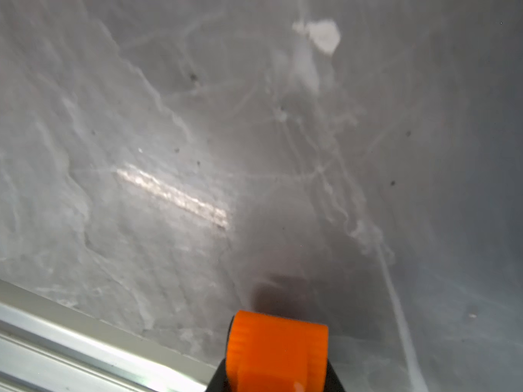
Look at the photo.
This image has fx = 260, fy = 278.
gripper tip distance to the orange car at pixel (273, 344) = 25mm
